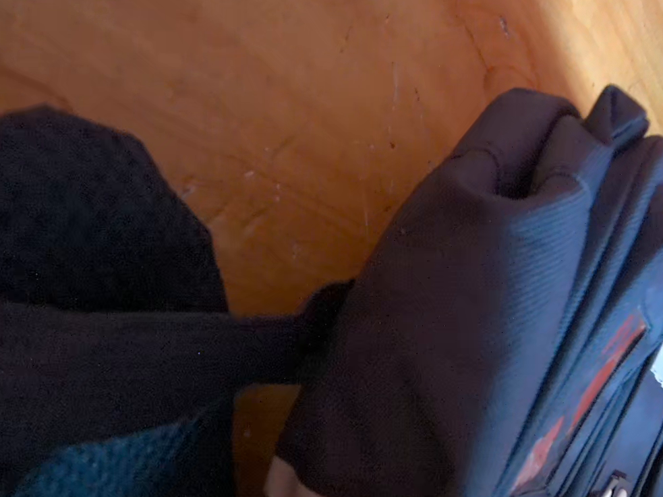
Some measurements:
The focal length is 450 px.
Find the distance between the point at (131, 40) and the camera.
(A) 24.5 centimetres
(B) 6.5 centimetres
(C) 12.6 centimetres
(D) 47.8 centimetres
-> C
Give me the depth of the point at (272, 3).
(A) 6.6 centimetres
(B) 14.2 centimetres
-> B
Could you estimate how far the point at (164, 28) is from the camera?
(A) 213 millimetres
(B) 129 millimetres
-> B
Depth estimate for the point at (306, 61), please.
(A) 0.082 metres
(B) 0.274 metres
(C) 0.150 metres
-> C
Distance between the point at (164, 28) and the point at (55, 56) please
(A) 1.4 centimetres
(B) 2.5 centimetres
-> B
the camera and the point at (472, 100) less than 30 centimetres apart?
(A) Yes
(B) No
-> A
